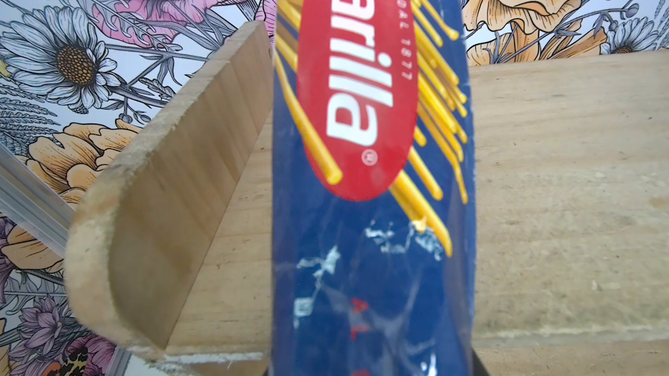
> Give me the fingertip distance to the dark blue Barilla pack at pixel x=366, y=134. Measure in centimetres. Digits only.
6.2
